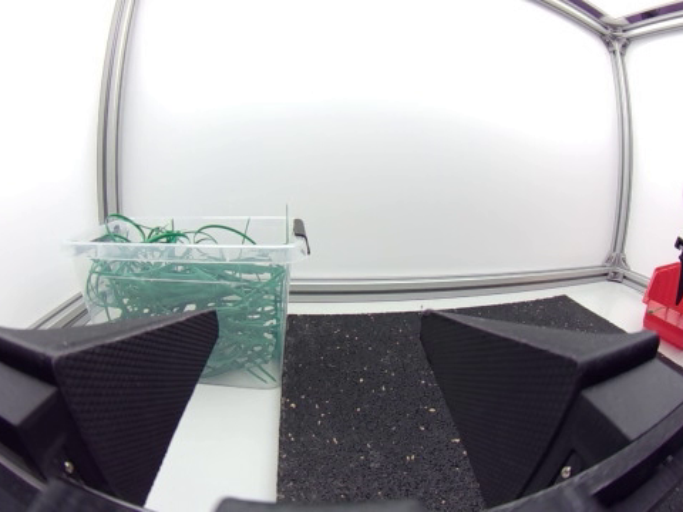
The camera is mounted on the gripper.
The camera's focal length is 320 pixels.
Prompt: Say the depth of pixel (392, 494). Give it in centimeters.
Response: Estimated at 20.1 centimeters.

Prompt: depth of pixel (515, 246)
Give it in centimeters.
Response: 69.6 centimeters from the camera.

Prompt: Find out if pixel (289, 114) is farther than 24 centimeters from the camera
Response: yes

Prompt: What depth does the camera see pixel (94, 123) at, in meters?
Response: The depth is 0.448 meters.

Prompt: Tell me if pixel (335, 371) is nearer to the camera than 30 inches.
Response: yes

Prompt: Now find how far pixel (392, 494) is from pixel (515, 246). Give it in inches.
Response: Straight line: 25.8 inches.

